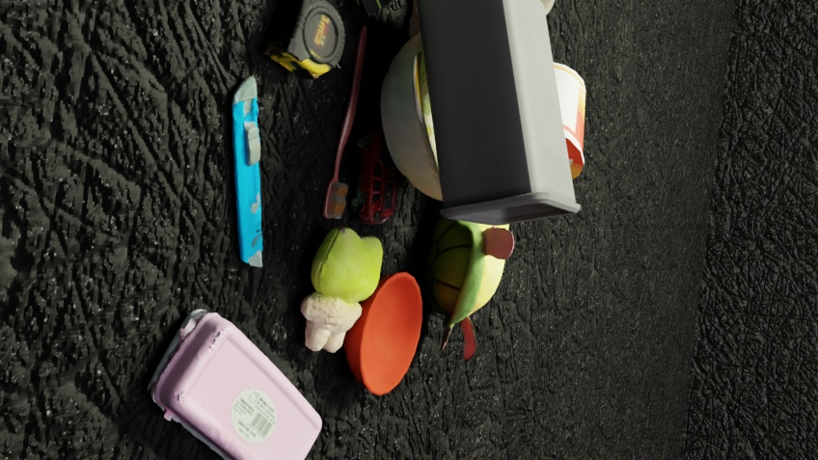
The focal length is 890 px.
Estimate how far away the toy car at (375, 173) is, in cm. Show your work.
Opposite edges: (379, 133), (368, 225)
Physical size across the view ≈ 9.0 cm
Size in the image = √((379 − 368)² + (225 − 133)²) = 93 px
Distance from the camera = focal length × physical size / size in the image = 890 × 9.0 / 93 = 86.1 cm
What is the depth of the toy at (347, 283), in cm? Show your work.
Opposite edges: (354, 230), (314, 351)
Physical size across the view ≈ 11.7 cm
Size in the image = √((354 − 314)² + (351 − 230)²) = 127 px
Distance from the camera = focal length × physical size / size in the image = 890 × 11.7 / 127 = 82.0 cm
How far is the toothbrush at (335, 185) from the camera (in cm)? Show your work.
Opposite edges: (364, 26), (332, 220)
Physical size across the view ≈ 18.3 cm
Size in the image = √((364 − 332)² + (220 − 26)²) = 197 px
Distance from the camera = focal length × physical size / size in the image = 890 × 18.3 / 197 = 82.7 cm
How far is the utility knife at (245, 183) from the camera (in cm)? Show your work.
Opposite edges: (246, 78), (252, 266)
Physical size across the view ≈ 15.0 cm
Size in the image = √((252 − 246)² + (266 − 78)²) = 188 px
Distance from the camera = focal length × physical size / size in the image = 890 × 15.0 / 188 = 71.0 cm
